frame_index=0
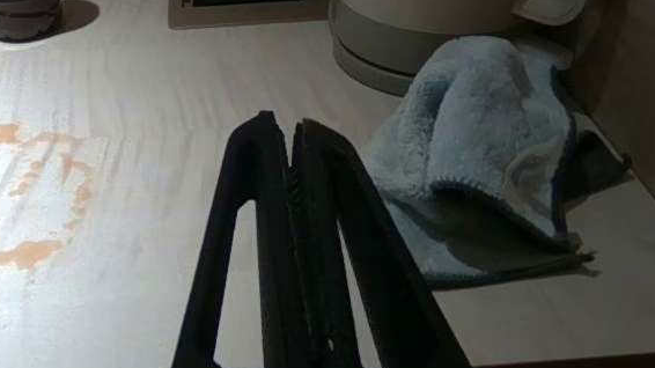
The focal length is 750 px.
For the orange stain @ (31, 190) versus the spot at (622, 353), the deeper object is the orange stain @ (31, 190).
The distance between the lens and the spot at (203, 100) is 50.6 cm.
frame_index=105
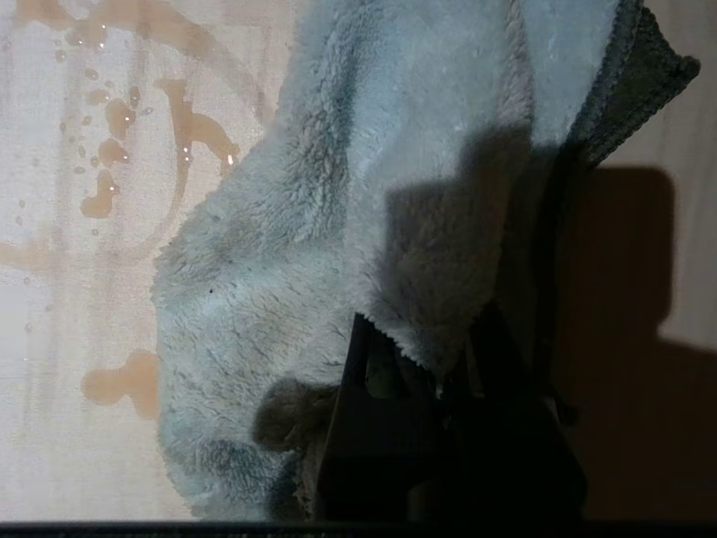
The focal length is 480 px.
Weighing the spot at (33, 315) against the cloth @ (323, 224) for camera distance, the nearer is the cloth @ (323, 224).
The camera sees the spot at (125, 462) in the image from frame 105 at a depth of 16.6 cm.
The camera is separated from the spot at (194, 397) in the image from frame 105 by 13.5 cm.
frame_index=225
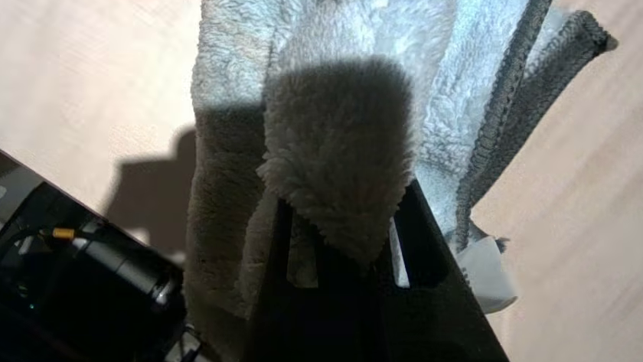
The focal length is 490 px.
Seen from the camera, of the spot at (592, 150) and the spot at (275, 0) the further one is the spot at (592, 150).
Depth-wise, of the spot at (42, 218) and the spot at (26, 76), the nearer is the spot at (26, 76).
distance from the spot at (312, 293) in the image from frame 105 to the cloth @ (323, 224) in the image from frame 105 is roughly 1.8 cm
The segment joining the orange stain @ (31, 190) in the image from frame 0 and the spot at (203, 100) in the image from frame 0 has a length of 13.7 cm.
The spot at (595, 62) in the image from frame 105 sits 11.2 cm from the camera.
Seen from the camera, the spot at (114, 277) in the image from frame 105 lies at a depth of 15.9 cm.
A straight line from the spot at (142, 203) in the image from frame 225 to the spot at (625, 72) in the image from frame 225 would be 19.1 cm long.
